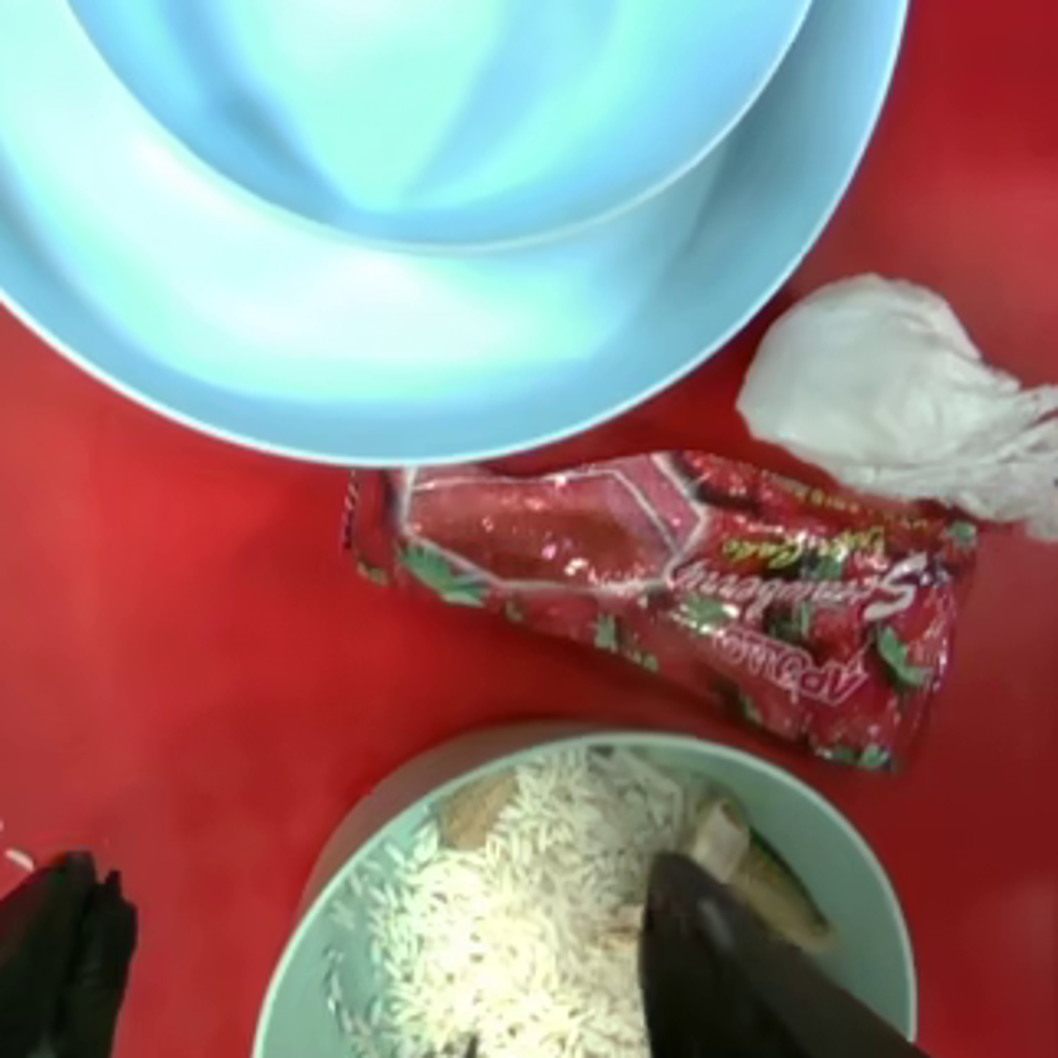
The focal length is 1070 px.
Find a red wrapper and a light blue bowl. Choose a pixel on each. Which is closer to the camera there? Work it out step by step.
Red wrapper: pixel (678, 596), depth: about 21.8 cm
Light blue bowl: pixel (415, 70), depth: about 19.4 cm
Depths: 19.4 < 21.8
Closer to the camera: light blue bowl
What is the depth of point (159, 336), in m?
0.190
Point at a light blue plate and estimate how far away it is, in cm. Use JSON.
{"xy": [313, 353], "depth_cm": 19.6}
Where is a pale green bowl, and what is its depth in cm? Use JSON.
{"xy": [596, 944], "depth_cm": 21.9}
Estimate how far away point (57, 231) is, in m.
0.187
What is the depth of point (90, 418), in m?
0.201
